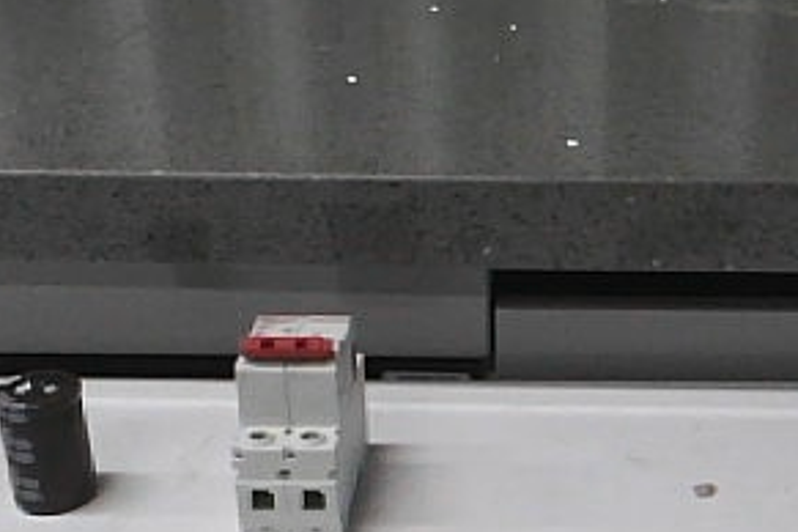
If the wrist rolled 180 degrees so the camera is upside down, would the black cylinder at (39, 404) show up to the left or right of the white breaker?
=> Right.
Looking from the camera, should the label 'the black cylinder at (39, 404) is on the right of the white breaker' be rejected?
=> Yes.
